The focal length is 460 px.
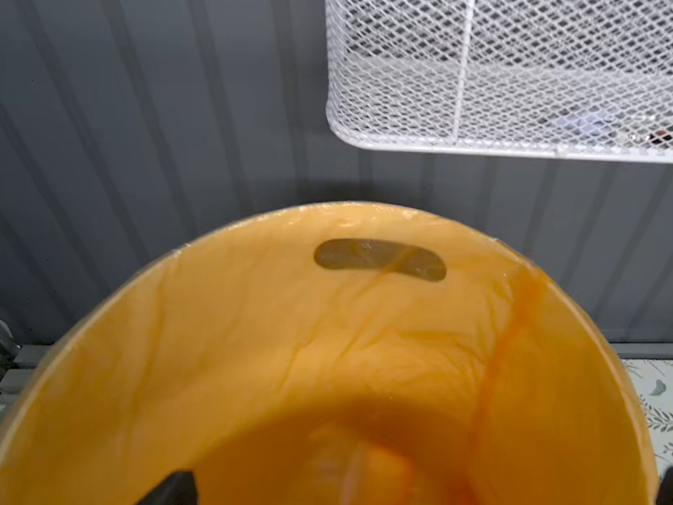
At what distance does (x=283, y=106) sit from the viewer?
379 millimetres

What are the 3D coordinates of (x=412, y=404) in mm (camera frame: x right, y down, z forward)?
(63, 111, 366)

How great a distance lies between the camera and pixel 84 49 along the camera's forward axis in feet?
1.195

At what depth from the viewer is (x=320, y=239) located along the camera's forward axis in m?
0.306

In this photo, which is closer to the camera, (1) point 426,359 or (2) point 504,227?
(1) point 426,359

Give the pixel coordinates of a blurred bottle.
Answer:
[370,490]

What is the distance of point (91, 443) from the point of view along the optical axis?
0.828ft

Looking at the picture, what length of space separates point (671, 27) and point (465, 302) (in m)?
0.192

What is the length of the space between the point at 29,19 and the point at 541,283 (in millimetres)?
374

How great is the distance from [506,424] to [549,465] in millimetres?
49

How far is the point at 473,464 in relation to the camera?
0.337 m

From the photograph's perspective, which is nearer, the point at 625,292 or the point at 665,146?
the point at 665,146

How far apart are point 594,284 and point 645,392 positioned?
0.135 metres

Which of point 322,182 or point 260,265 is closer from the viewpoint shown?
point 260,265

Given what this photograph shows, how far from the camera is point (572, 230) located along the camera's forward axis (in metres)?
0.444

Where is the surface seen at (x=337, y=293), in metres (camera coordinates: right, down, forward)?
(0.005, 0.026, 0.335)

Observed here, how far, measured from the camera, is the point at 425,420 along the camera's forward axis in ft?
1.187

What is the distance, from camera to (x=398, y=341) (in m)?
0.352
